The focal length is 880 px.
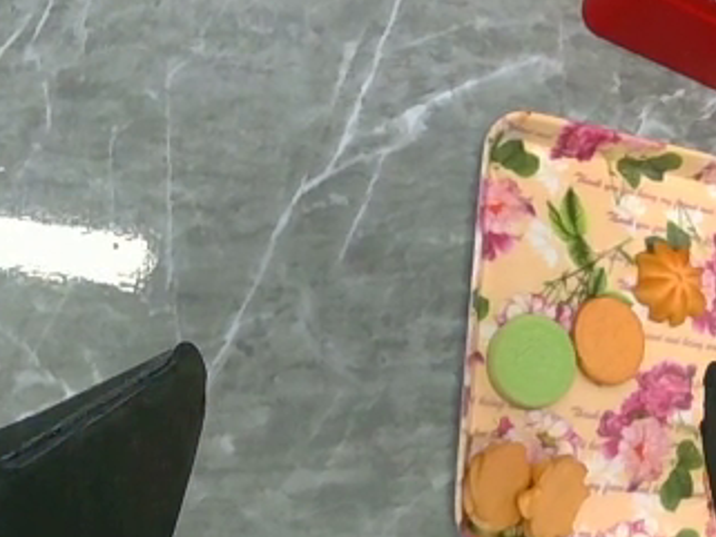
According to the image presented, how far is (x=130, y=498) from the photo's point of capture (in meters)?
0.125

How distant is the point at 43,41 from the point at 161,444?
0.954 feet

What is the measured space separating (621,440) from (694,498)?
5.3 cm

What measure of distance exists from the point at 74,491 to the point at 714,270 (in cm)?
41.0

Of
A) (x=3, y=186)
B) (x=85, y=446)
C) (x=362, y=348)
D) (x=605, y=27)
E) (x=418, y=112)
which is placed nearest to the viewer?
(x=85, y=446)

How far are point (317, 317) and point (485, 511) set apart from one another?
0.112 m

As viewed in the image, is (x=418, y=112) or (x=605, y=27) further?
(x=605, y=27)

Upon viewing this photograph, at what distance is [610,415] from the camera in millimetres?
420

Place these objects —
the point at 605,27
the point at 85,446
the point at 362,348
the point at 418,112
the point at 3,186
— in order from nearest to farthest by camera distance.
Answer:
the point at 85,446
the point at 3,186
the point at 362,348
the point at 418,112
the point at 605,27

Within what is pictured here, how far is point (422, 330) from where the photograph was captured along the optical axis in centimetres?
40.6

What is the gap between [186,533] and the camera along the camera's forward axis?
366 millimetres

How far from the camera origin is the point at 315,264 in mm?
397

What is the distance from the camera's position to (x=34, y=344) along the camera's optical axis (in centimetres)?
36.3

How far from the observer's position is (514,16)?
446 millimetres

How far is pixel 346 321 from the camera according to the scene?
39.7 centimetres

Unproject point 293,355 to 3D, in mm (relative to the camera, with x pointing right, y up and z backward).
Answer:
(-27, -38, -388)

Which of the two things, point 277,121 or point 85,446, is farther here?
point 277,121

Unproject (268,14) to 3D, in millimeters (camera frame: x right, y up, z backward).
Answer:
(-40, 117, -410)

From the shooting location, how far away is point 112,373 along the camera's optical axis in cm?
36.9

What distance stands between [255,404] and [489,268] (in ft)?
0.412

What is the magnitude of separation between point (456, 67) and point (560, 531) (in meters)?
0.229

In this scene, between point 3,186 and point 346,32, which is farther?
point 346,32

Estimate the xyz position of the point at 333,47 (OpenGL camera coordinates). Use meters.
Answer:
(-0.010, 0.104, -0.416)
